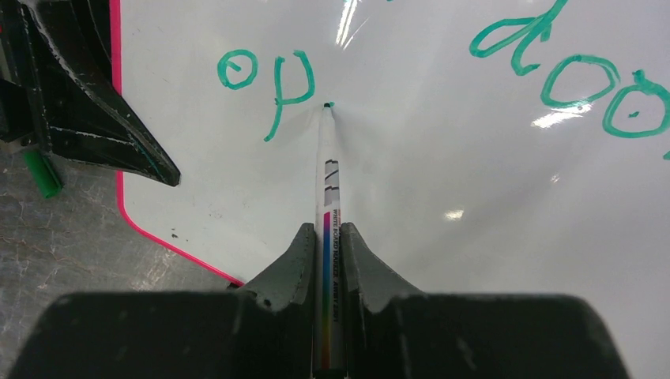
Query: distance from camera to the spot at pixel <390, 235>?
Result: 21.5 centimeters
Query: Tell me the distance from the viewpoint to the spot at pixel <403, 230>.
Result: 21.0 centimeters
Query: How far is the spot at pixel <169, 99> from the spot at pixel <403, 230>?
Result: 16.3 centimeters
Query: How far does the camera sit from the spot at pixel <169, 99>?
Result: 20.5 centimeters
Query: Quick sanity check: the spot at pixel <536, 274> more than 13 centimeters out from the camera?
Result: yes
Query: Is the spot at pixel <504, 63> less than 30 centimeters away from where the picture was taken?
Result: yes
